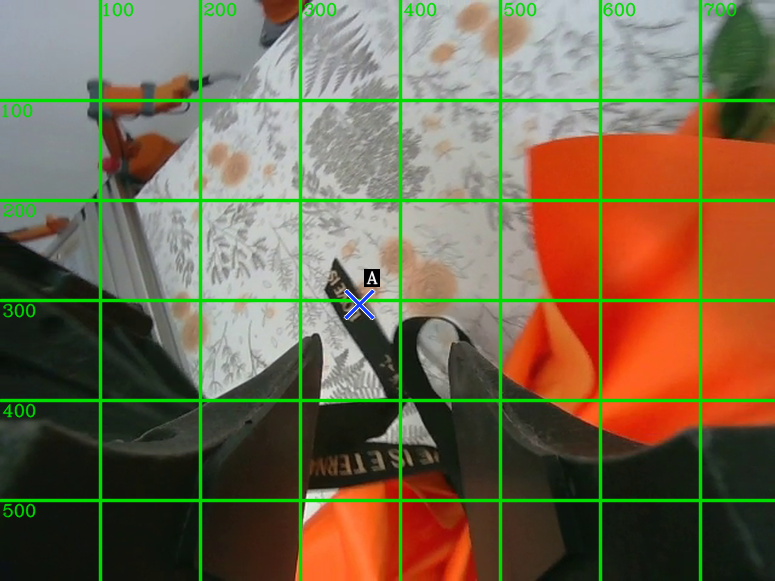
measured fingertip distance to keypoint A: 25.2 cm
